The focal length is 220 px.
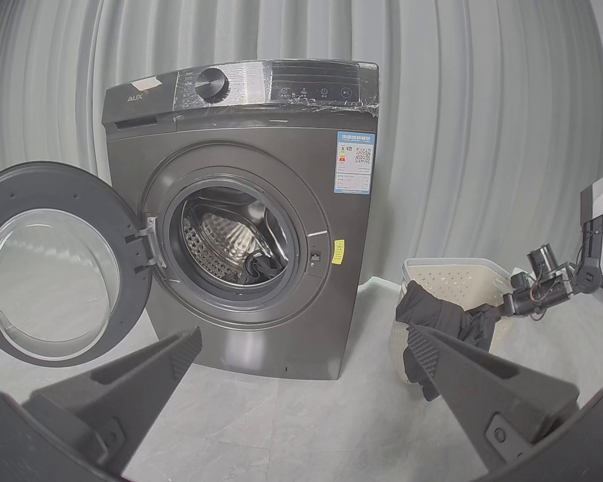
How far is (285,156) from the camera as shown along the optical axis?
1.242 feet

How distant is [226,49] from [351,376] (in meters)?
1.348

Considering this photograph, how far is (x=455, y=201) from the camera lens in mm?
923

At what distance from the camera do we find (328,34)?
648 mm

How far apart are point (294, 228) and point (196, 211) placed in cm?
26.7

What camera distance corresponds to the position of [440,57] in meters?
0.658

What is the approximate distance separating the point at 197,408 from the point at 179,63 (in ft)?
4.342

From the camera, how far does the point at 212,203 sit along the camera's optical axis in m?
0.513

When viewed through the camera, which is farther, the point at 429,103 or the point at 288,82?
the point at 429,103

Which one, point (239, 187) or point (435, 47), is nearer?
point (239, 187)

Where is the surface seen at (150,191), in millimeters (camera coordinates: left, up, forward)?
(343, 107, 432)

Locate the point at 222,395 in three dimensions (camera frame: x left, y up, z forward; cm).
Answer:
(24.8, -49.6, 60.6)

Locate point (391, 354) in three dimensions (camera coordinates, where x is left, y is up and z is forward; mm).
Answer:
(-331, -425, 743)

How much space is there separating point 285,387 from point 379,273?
2.594 ft

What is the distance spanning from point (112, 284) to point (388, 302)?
1.086 m

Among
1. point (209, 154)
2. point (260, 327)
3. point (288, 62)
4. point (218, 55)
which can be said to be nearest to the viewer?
point (288, 62)

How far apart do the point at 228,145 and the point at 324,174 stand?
19.0cm

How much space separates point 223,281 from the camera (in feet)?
1.991

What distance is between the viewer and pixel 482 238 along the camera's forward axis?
1.017m

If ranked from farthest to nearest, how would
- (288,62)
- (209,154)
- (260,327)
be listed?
(260,327) > (209,154) > (288,62)

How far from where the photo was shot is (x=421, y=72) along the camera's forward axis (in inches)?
28.24

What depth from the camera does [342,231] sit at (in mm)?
436
